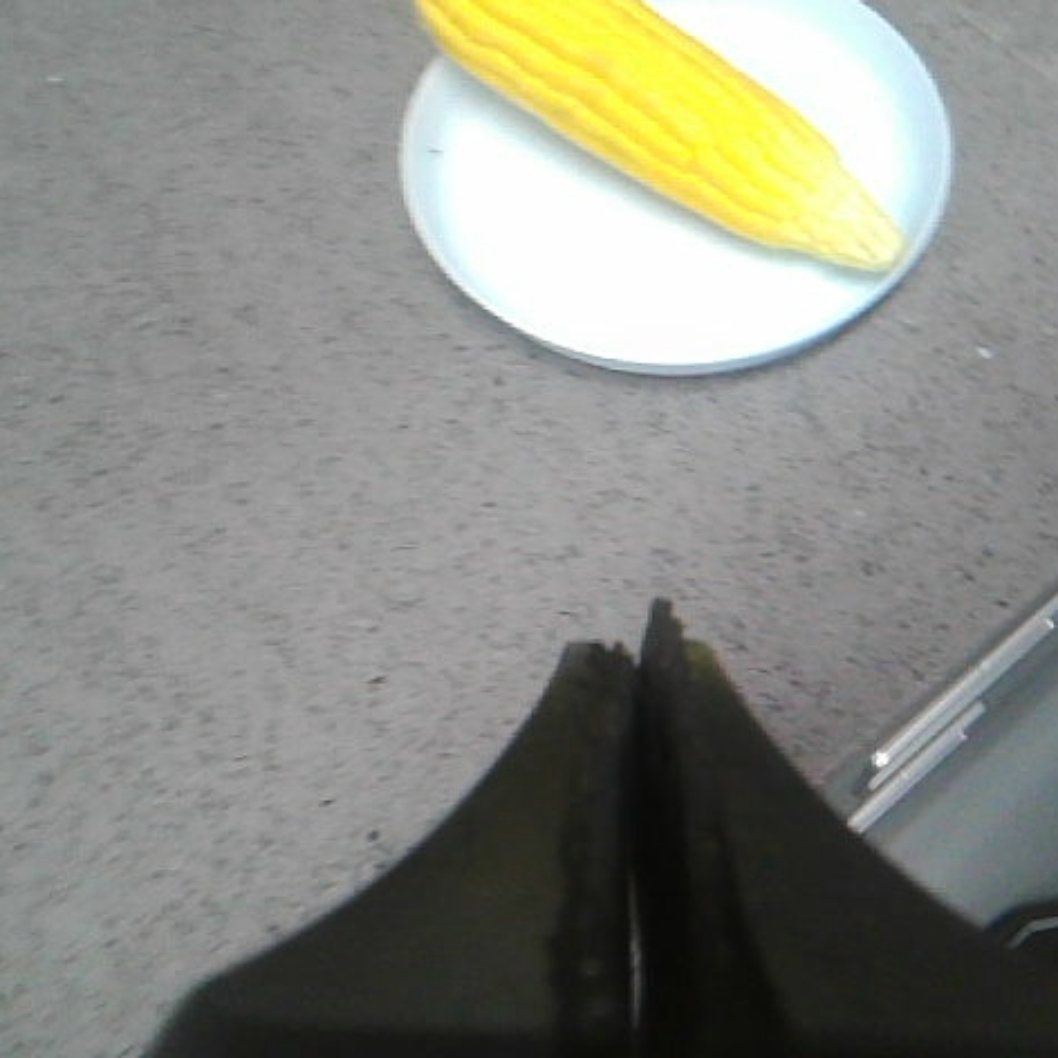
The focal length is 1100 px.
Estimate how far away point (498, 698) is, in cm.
30.4
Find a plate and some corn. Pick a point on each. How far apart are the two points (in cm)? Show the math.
Plate: pixel (579, 256), depth ~ 37.0 cm
Corn: pixel (583, 54), depth ~ 34.5 cm
Offset in the image plane ~ 5.8 cm
Depth offset = 37.0 - 34.5 = 2.5 cm
Straight-line distance = sqrt(offset in the image plane**2 + depth offset**2) = sqrt(5.8**2 + 2.5**2) = 6.3 cm
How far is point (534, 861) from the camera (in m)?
0.075
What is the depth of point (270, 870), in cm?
28.5
